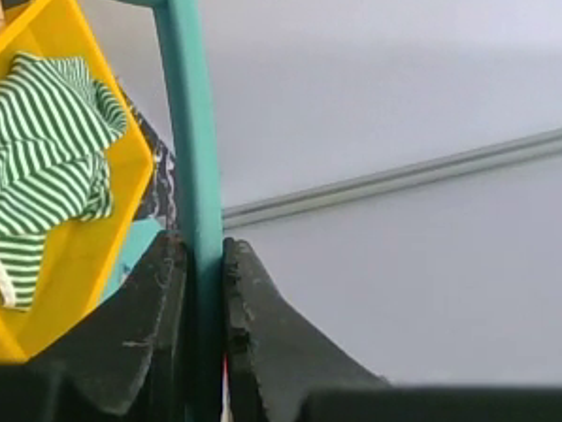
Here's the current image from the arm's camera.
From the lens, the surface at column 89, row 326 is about 3.9 in away.
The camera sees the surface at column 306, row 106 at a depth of 40.9 in.
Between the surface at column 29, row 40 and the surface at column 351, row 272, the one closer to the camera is the surface at column 29, row 40.
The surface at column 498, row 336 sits 39.9 in from the camera.
